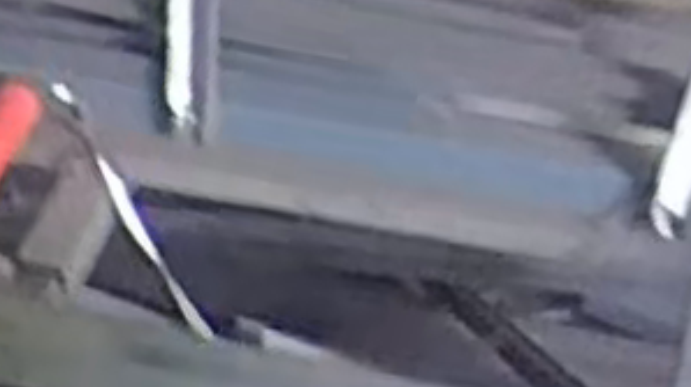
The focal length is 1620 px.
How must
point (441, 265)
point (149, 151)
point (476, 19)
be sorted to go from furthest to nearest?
point (441, 265)
point (149, 151)
point (476, 19)

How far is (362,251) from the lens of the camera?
4.965 feet

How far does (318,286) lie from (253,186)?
31.7cm

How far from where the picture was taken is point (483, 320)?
1.567 metres

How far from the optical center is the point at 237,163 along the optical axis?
46.75 inches

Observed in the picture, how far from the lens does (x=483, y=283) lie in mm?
1553

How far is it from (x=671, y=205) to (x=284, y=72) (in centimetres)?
27.3

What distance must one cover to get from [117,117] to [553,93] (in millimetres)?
326

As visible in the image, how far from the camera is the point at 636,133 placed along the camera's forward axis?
3.676 feet

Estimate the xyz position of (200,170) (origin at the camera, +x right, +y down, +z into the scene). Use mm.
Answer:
(-110, -17, 1222)

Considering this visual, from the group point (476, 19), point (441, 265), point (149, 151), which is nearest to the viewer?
point (476, 19)

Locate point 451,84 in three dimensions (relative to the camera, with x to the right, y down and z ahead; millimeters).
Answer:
(73, -75, 1129)

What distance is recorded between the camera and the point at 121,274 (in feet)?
4.467

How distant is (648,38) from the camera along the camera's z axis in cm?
110.3

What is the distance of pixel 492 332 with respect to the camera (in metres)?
1.566

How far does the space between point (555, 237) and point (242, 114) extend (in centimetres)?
23.7

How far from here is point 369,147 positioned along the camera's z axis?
114.4 cm

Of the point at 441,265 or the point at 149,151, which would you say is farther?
the point at 441,265

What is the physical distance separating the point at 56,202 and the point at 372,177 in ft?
0.903

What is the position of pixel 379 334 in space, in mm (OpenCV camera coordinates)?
(32, 136, 1574)

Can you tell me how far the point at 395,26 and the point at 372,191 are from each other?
4.72 inches

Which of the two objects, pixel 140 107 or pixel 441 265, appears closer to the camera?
pixel 140 107

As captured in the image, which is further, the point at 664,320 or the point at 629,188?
the point at 664,320
